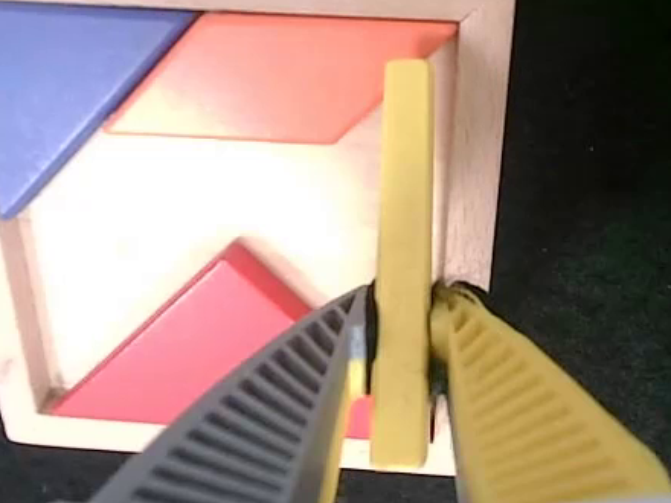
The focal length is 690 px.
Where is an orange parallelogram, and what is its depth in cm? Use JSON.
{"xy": [276, 75], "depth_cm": 13.9}
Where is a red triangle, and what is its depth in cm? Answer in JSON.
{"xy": [194, 351], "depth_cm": 16.7}
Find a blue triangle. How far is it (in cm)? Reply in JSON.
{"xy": [40, 75], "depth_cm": 14.4}
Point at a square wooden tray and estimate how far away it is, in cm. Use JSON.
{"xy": [478, 75], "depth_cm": 13.5}
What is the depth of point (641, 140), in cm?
14.1
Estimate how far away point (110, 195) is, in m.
0.155
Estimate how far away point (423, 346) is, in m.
0.123
